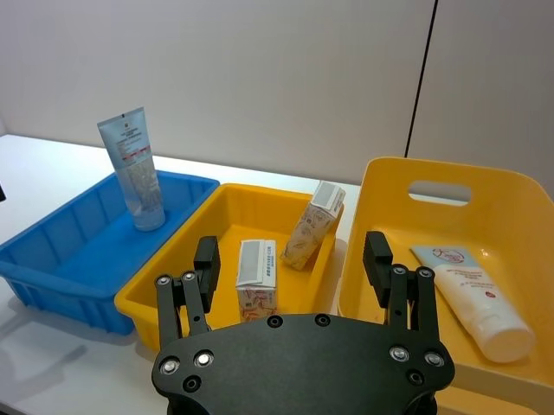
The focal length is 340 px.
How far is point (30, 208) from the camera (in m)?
0.57
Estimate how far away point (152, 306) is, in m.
0.36
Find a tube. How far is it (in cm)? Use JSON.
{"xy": [124, 133], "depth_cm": 40.2}
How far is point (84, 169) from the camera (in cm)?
66.9
